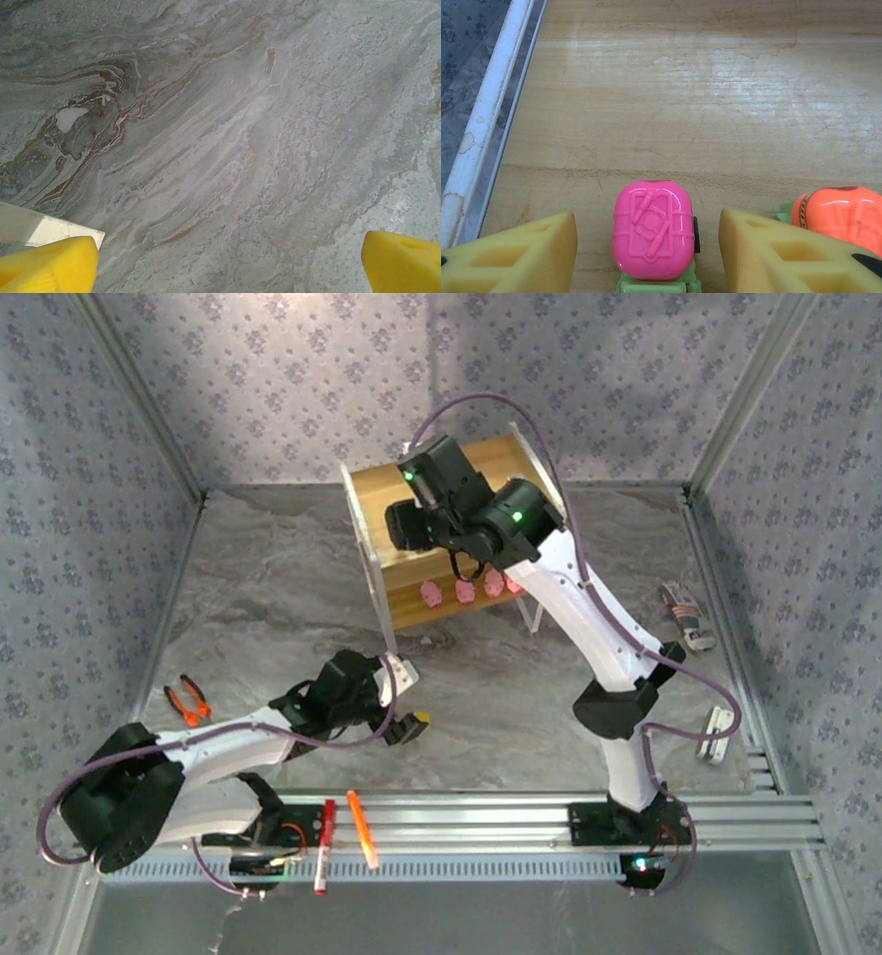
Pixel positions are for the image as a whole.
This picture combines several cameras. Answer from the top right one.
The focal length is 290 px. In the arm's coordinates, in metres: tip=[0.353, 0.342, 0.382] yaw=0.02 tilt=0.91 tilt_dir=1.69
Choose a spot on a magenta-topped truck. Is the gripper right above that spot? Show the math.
Magenta-topped truck: at (653, 229)
Spot straight below the gripper: (648, 224)
Offset right in the image ~ 0.002 m
Offset up in the image ~ -0.002 m
Image right, in the arm's axes = (cos(yaw), sin(yaw)) = (cos(0.02), sin(0.02)) = (1.000, 0.020)
Image up, in the arm's axes = (-sin(yaw), cos(yaw)) = (-0.020, 1.000)
Move = offset right * image right + offset up * image up = 0.002 * (1.000, 0.020) + (-0.002) * (-0.020, 1.000) = (0.002, -0.002) m
Goal = tip + move = (0.353, 0.342) + (0.002, -0.002) = (0.355, 0.340) m
Length of the move = sqrt(0.002**2 + (-0.002)**2) = 0.003 m
Lined up (within 0.02 m)? 0.003 < 0.02, so yes
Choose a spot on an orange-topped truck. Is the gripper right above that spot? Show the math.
Orange-topped truck: at (841, 217)
Spot straight below the gripper: (648, 224)
Offset right in the image ~ 0.055 m
Offset up in the image ~ -0.001 m
Image right, in the arm's axes = (cos(yaw), sin(yaw)) = (cos(0.02), sin(0.02)) = (1.000, 0.020)
Image up, in the arm's axes = (-sin(yaw), cos(yaw)) = (-0.020, 1.000)
Move = offset right * image right + offset up * image up = 0.055 * (1.000, 0.020) + (-0.001) * (-0.020, 1.000) = (0.055, 0.000) m
Goal = tip + move = (0.353, 0.342) + (0.055, 0.000) = (0.408, 0.342) m
Length of the move = sqrt(0.055**2 + 0.000**2) = 0.055 m
Lined up (within 0.02 m)? 0.055 >= 0.02, so no
